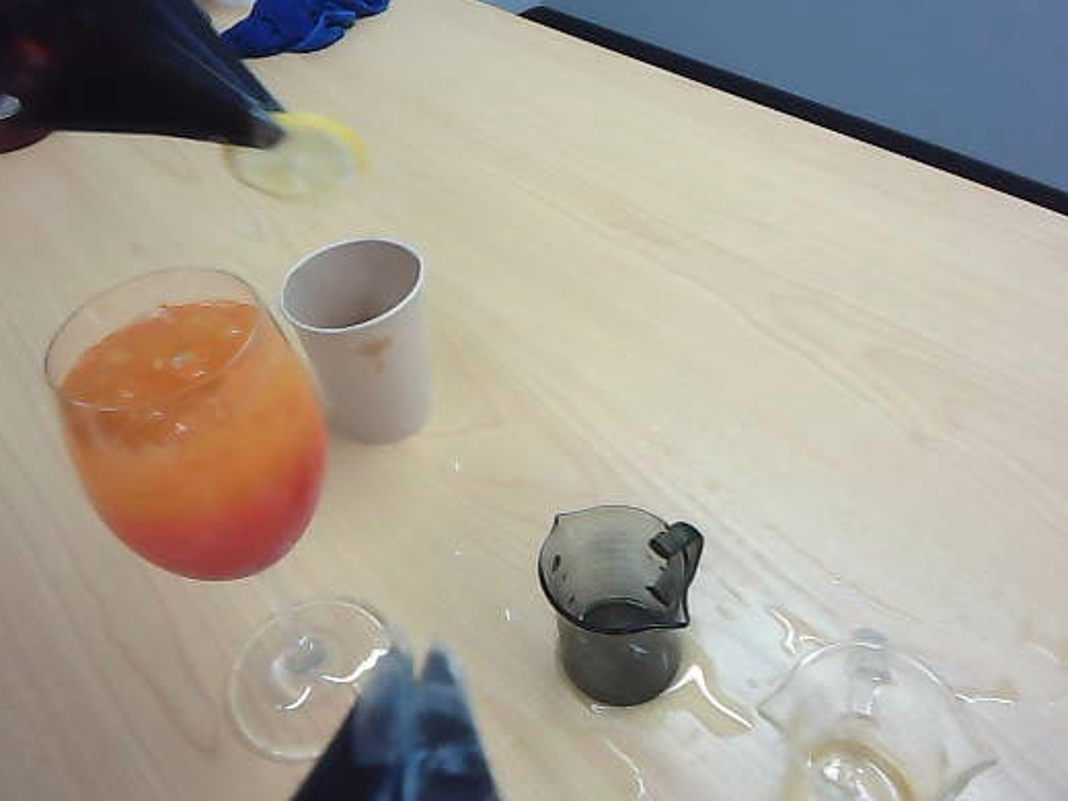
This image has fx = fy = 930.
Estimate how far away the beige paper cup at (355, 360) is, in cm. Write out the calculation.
Real size ~ 10.7 cm
Endpoints: (350, 241), (359, 438)
Size in the image = sqrt((359 - 350)**2 + (438 - 241)**2) = 197 px
Distance = focal length * real size / size in the image = 930 * 10.7 / 197 = 50.5 cm
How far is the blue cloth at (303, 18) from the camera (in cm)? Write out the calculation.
Real size ~ 16.0 cm
Endpoints: (230, 27), (385, 8)
Size in the image = sqrt((385 - 230)**2 + (27 - 8)**2) = 156 px
Distance = focal length * real size / size in the image = 930 * 16.0 / 156 = 95.4 cm
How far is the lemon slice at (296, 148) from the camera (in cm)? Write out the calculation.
Real size ~ 3.4 cm
Endpoints: (296, 111), (296, 198)
Size in the image = 198 - 111 = 87 px
Distance = focal length * real size / size in the image = 930 * 3.4 / 87 = 36.3 cm
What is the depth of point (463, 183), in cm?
71.3
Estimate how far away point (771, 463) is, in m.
0.474
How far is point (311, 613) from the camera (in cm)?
43.3
